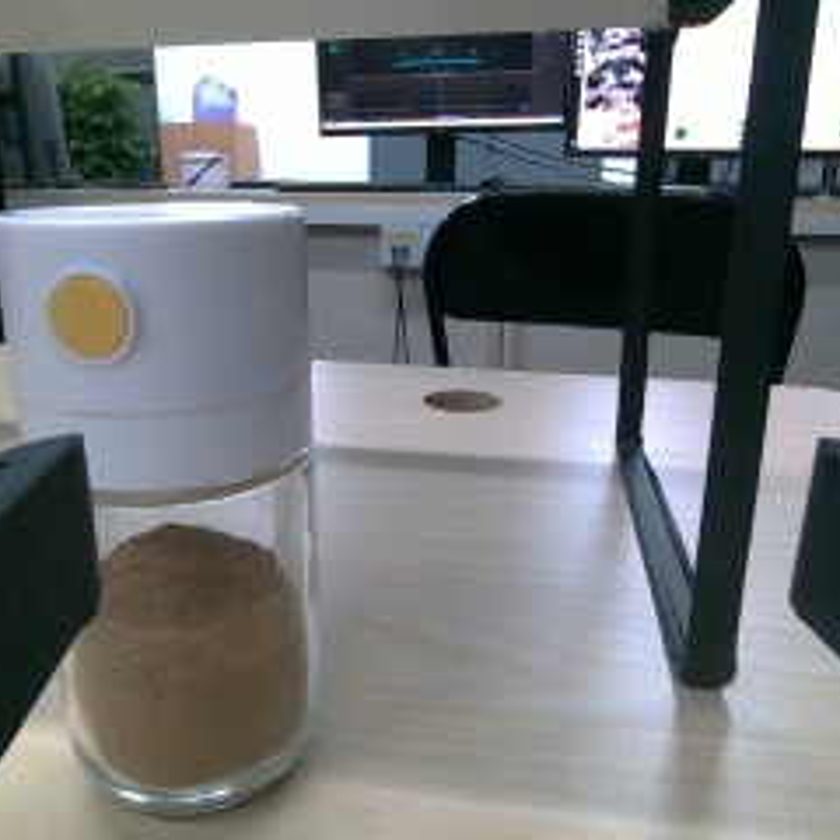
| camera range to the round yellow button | 0.13 metres |
